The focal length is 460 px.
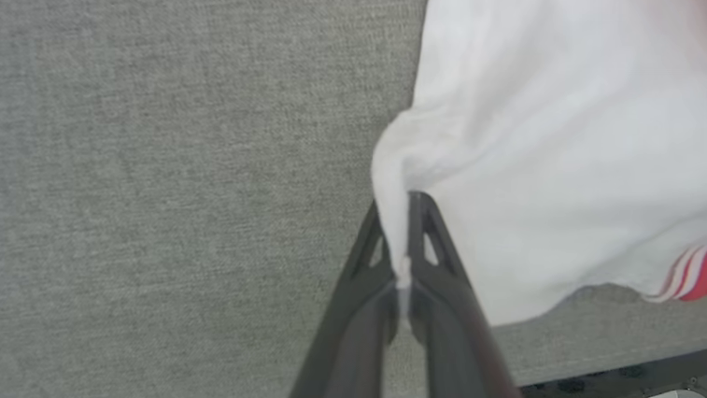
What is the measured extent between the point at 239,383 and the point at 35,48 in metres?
0.11

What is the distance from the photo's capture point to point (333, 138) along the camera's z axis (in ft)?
0.42

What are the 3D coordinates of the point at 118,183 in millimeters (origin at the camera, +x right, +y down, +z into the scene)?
(-64, -4, 128)

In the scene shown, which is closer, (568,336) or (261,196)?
(261,196)

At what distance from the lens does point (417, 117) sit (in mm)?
130

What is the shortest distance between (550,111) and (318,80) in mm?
68

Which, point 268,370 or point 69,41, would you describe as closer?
point 69,41

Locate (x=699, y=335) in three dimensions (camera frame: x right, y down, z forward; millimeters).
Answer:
(130, 52, 163)

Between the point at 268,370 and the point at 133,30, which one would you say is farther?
the point at 268,370

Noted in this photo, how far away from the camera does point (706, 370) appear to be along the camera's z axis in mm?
372

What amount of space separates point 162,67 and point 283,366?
0.10 meters

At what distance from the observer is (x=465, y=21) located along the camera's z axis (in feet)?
0.42

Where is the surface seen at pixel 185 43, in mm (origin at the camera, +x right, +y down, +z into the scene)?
(-44, -41, 122)

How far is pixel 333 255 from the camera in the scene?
137mm

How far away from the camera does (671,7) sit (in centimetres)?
12.6

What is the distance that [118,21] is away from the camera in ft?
0.39

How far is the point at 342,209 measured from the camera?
13.4cm

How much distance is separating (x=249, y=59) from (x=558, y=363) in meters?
0.14

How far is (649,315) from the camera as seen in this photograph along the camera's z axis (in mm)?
158

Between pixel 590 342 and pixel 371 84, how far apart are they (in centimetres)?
12.0

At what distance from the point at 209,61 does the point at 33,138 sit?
5.1 cm
